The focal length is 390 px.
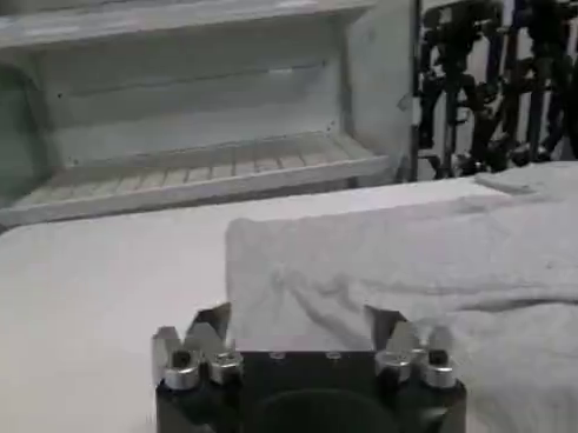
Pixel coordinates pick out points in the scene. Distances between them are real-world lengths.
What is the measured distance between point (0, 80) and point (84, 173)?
0.999 ft

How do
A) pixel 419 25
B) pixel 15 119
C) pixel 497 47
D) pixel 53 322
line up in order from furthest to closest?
pixel 15 119
pixel 497 47
pixel 419 25
pixel 53 322

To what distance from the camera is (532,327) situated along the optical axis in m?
0.262

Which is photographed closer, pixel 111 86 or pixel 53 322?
pixel 53 322

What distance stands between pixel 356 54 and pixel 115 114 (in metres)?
0.721

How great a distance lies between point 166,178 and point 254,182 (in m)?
0.235

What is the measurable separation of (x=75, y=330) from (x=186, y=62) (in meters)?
1.003

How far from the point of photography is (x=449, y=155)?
103.5 cm

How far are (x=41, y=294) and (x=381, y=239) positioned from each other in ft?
1.125

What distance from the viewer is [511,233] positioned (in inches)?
15.73

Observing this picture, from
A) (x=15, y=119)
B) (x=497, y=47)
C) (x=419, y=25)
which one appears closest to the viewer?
(x=419, y=25)

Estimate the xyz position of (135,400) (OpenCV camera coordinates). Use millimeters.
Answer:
(-96, 115, 237)

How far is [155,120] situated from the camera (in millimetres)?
1180

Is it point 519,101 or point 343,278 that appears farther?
point 519,101

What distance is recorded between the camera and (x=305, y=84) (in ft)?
3.972

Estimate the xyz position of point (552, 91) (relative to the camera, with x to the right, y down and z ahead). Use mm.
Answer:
(801, -381, 1210)

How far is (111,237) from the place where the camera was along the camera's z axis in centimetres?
48.3

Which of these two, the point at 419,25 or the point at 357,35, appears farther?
the point at 357,35

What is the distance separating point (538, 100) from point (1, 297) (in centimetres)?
127.1

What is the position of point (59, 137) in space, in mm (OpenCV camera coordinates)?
(-699, -241, 1152)

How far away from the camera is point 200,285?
1.180ft

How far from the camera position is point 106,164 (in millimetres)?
1145

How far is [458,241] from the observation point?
392 mm
